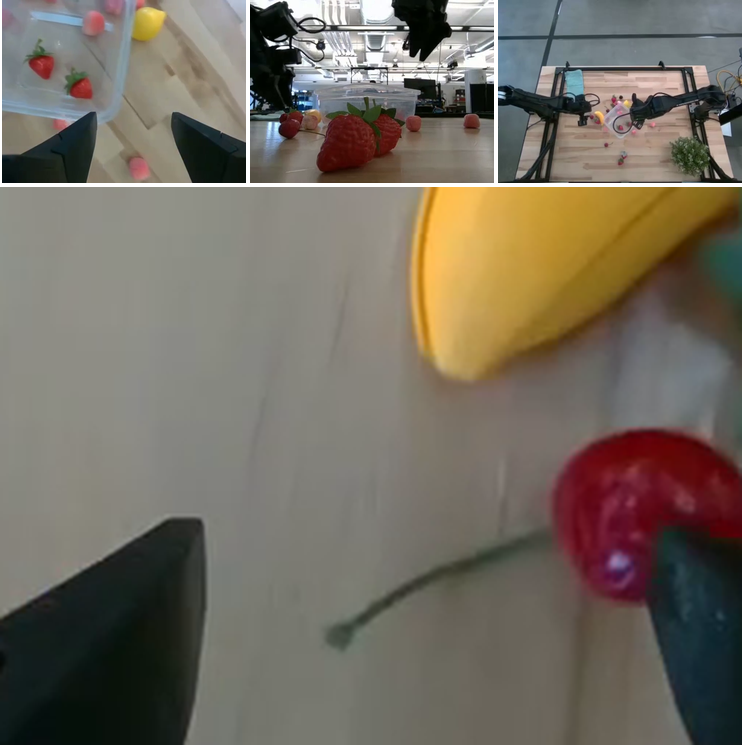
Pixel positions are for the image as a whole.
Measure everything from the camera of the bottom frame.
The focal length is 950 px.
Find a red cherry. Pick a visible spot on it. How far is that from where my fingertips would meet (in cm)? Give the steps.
Where the fingertips would meet: at (432, 558), depth ≈ 11.0 cm
Red cherry: at (653, 503), depth ≈ 12.3 cm
Ahead = object depth - fingertip depth = 12.3 - 11.0 = 1.3 cm
Right of the fingertips ≈ 3.0 cm
Down from the fingertips ≈ -0.5 cm
Straight-line distance = sqrt(ahead^2 + right^2 + down^2) = sqrt(1.3^2 + 3.0^2 + (-0.5)^2) = 3.3 cm
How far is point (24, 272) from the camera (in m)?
0.16
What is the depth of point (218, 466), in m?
0.15
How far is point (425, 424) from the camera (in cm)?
14.9
